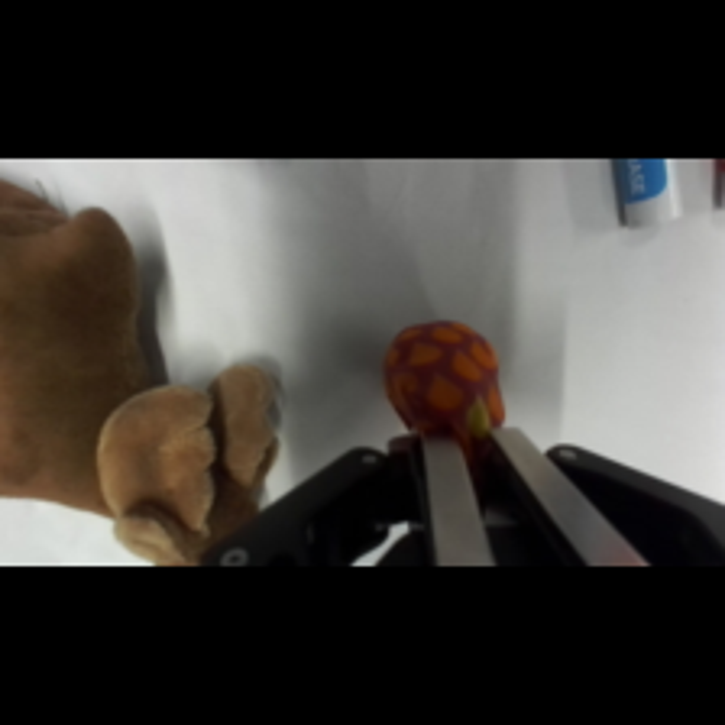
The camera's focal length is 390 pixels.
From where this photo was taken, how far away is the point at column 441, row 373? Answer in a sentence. The point at column 441, row 373 sits about 129 mm away.
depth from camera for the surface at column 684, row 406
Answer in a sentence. It's about 195 mm away.
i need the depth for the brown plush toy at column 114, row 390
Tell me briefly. Roughly 149 mm.
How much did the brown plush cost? Can't tell from the photo
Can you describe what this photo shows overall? A gripper reaches in from the bottom edge over a white surface, with a rounded orange and dark red patterned object at its jaws. A brown plush toy lies on the left. At the upper right is part of a blue and white cylindrical object, with a bit of something red at the edge.
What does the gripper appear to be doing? Grasping a small patterned object
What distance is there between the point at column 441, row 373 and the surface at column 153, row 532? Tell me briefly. Roughly 116 mm in a straight line.
